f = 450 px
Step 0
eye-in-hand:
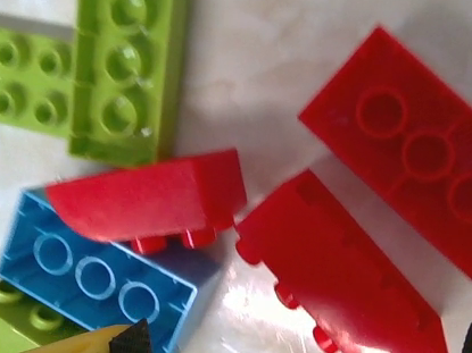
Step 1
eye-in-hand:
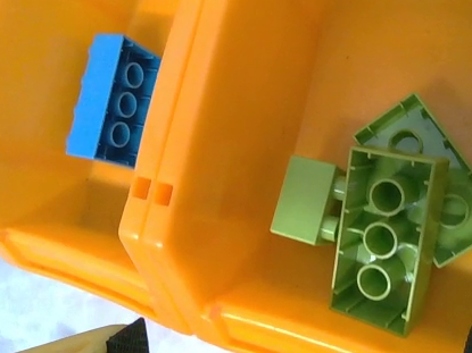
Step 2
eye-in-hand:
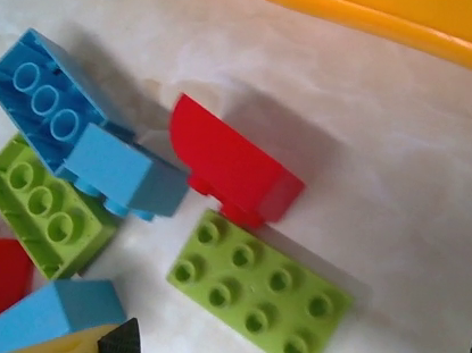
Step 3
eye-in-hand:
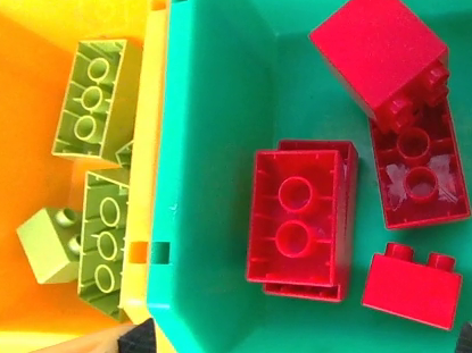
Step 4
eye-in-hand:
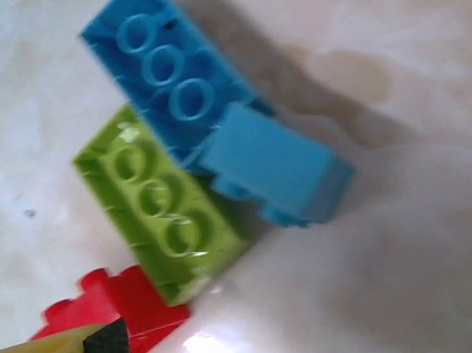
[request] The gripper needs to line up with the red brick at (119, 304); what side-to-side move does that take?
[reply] 5.2 cm to the left.
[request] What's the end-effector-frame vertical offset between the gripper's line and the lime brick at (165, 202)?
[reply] 0.3 cm up.
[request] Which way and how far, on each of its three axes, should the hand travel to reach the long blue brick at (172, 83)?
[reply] 4.0 cm to the left, 3.9 cm up, 6.9 cm forward.
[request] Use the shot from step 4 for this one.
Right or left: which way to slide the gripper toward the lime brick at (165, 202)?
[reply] Left.
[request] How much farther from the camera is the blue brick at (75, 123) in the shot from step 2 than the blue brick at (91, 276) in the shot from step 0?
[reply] 4.2 cm.
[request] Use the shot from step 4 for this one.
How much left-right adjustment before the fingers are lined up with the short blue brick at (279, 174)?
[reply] 0.6 cm to the left.
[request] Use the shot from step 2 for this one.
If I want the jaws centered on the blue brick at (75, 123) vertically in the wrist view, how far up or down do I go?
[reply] 1.3 cm up.
